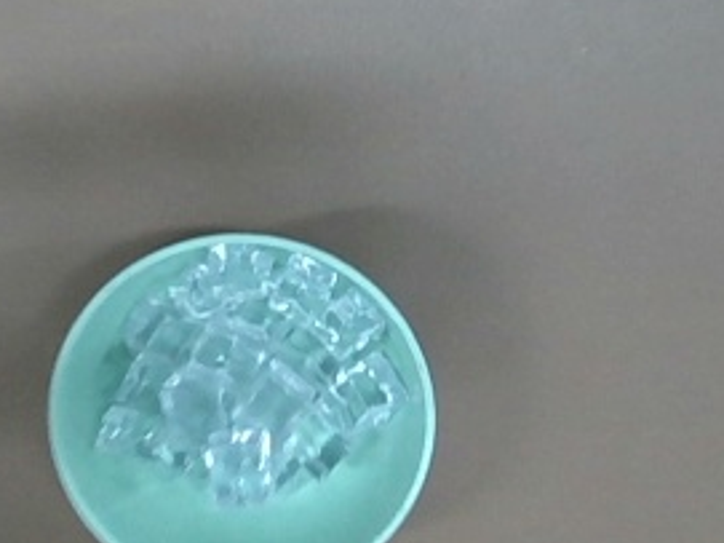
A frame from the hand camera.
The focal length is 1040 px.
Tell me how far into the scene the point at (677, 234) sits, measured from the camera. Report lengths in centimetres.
40.3 centimetres
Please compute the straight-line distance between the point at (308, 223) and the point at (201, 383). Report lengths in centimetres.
7.3 centimetres
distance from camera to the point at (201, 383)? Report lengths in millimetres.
380 millimetres
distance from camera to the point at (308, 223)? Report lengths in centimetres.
39.8 centimetres
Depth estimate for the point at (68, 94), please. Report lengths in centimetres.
38.3 centimetres
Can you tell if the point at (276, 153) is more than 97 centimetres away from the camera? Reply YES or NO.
NO
